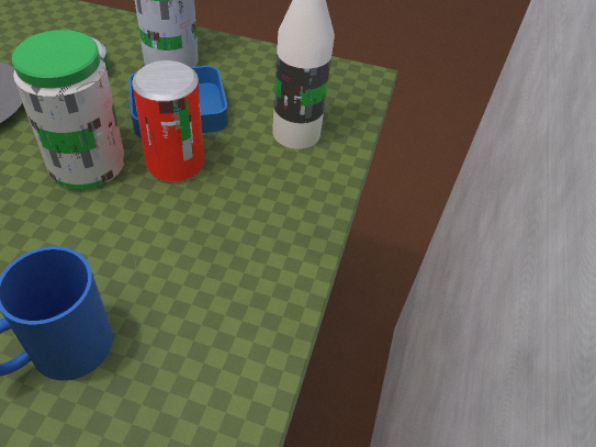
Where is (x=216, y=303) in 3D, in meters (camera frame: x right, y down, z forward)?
(-0.077, 0.076, 0.529)

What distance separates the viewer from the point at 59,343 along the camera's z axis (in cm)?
42.3

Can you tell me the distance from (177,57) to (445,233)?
482 millimetres

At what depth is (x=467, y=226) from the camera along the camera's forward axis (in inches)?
27.59

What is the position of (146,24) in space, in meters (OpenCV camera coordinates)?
(-0.194, -0.254, 0.698)

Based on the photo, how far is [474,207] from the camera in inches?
26.96

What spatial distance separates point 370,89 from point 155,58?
0.29 metres

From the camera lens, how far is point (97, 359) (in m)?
0.47

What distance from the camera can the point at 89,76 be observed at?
516 millimetres

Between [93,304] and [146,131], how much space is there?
21.1cm

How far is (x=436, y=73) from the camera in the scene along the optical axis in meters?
1.97

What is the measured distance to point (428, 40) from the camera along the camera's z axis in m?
2.11

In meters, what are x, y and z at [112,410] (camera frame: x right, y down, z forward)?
(-0.153, 0.154, 0.457)

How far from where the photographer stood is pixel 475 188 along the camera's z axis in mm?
714

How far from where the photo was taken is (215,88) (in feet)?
2.42
